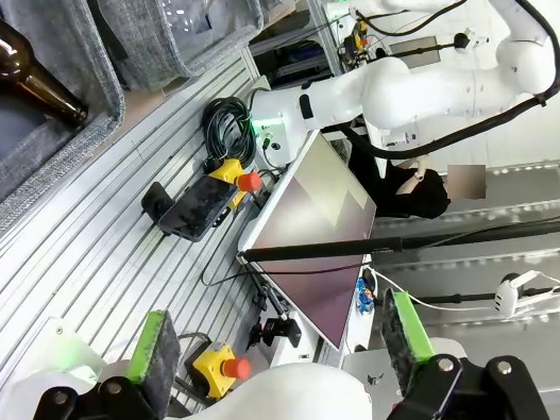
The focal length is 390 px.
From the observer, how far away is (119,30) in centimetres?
32.9

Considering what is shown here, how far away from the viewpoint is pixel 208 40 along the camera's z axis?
536mm

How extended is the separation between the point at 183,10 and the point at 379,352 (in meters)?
1.020

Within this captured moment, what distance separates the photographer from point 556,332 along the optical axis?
7.607 feet

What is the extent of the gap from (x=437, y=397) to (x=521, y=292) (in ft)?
4.913

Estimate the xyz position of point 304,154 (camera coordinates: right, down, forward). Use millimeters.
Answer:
(70, -158, 1091)

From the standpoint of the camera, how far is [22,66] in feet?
0.777

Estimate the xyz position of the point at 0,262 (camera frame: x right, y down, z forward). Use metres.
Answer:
(-0.334, 0.063, 0.372)

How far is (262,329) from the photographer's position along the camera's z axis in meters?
0.833

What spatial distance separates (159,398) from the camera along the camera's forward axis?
0.108 metres

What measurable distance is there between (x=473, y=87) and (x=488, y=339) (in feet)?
8.484

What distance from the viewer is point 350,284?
3.403 feet

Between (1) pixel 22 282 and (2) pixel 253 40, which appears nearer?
(1) pixel 22 282

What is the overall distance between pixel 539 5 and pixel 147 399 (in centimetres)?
359.2

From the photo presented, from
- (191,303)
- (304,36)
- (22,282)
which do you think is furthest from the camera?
(304,36)

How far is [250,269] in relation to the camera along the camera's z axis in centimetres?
79.2

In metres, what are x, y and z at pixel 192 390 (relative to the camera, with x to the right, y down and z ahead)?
(-0.150, 0.316, 0.610)

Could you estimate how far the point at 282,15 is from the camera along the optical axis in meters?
0.753

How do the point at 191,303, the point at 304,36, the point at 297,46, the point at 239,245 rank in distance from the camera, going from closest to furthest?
1. the point at 191,303
2. the point at 239,245
3. the point at 304,36
4. the point at 297,46

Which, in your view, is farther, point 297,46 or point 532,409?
point 297,46

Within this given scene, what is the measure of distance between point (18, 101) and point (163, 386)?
0.294 m

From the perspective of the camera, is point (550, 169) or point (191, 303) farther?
point (550, 169)

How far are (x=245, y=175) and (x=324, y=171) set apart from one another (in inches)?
18.29
